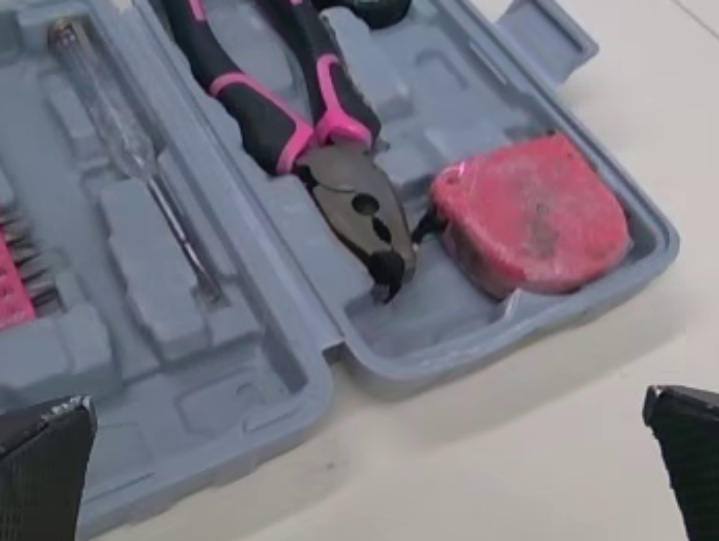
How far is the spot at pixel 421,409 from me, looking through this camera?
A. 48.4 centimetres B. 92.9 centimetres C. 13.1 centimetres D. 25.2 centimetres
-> D
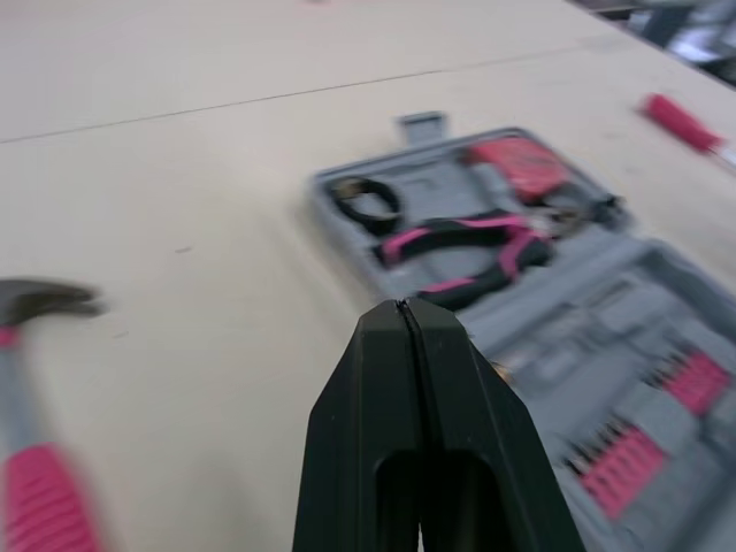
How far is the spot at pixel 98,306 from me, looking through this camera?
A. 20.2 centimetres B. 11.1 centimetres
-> A
